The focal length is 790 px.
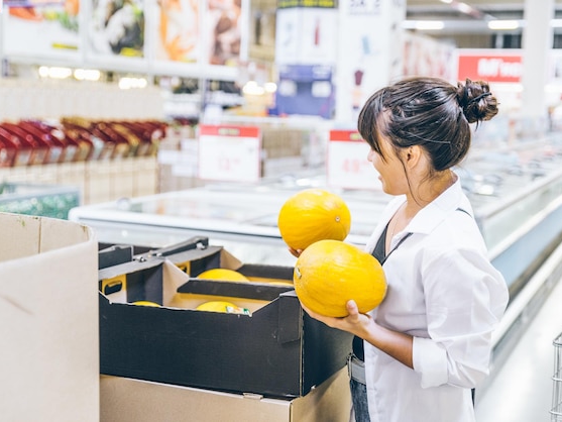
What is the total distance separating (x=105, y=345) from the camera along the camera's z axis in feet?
5.60

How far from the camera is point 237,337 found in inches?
63.3

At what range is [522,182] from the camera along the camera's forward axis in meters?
5.34

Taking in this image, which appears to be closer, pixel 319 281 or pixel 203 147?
pixel 319 281

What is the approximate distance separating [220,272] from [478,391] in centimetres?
108

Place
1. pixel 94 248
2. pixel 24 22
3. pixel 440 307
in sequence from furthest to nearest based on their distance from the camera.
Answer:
1. pixel 24 22
2. pixel 440 307
3. pixel 94 248

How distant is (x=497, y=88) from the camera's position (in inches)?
906

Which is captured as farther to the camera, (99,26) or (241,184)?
(99,26)

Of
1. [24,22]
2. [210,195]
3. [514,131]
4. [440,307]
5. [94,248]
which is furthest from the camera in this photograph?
[514,131]

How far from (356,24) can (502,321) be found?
252 cm

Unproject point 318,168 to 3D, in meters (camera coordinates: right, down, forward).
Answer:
(0.29, -0.33, 6.09)

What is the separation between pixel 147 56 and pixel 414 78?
7119 millimetres

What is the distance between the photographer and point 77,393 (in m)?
1.23

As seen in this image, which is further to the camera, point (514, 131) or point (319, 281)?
point (514, 131)

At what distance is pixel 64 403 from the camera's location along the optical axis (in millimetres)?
1191

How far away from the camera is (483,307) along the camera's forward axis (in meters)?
1.46

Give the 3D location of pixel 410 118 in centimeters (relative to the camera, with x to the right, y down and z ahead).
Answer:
(25, -18, 151)

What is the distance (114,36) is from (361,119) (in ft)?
21.8

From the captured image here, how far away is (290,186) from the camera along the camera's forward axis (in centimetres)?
473

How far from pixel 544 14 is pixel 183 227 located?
1058cm

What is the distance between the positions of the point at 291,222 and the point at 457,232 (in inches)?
17.5

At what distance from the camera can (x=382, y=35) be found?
197 inches

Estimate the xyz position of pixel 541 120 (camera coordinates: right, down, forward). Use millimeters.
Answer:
(4158, -1443, 12610)
